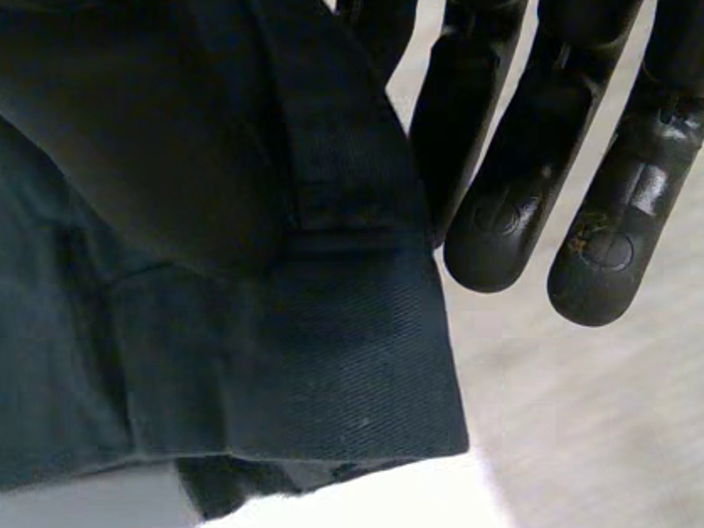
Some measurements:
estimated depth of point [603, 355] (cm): 58.3
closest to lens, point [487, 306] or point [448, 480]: point [448, 480]
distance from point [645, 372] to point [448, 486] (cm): 20.1
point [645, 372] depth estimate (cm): 56.5
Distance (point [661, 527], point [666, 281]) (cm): 21.6
